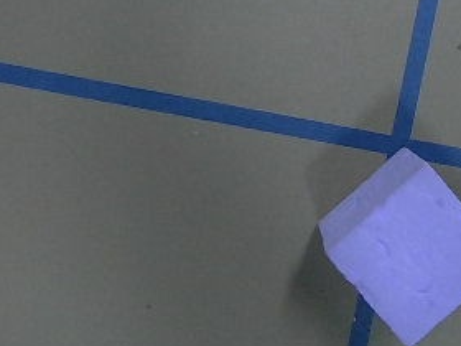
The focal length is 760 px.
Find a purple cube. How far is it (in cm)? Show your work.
Pixel: (400, 238)
Edges: (358, 187), (458, 303)
Size in pixels = √((458 − 358)² + (303 − 187)²) = 153 px
Actual size ≈ 7.2 cm
Distance from the camera = focal length × actual size / size in pixels = 760 × 7.2 / 153 = 35.8 cm
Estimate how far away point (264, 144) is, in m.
0.388
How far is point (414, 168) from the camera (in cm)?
34.2
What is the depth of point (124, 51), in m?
0.381
